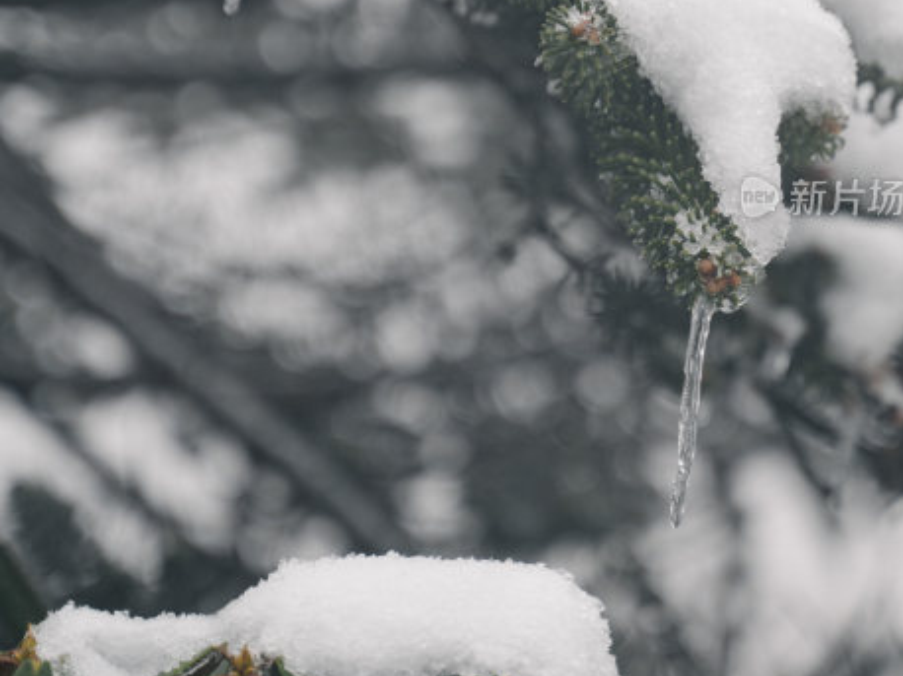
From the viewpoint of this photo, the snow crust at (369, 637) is 65.8 centimetres away.
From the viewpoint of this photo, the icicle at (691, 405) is 76.8 centimetres away.
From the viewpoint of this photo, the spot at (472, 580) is 68.6 centimetres away.
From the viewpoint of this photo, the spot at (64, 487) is 107.5 centimetres away.
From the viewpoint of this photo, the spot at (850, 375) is 100.5 centimetres away.
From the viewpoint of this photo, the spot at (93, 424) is 114.0 centimetres away.
